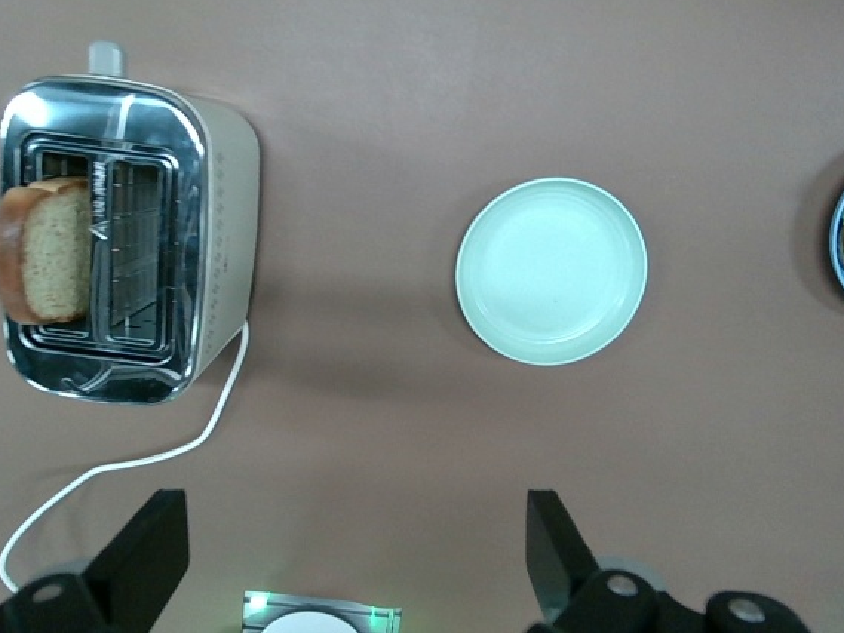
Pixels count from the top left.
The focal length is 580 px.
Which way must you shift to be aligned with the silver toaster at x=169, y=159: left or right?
left
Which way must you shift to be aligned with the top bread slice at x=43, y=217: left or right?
left
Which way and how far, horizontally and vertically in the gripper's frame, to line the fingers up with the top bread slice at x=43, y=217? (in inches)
9.4 to the left / 3.5 up
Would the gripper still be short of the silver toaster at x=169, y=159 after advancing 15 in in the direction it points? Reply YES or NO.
NO
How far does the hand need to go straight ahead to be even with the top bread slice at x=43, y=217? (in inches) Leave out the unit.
9.6
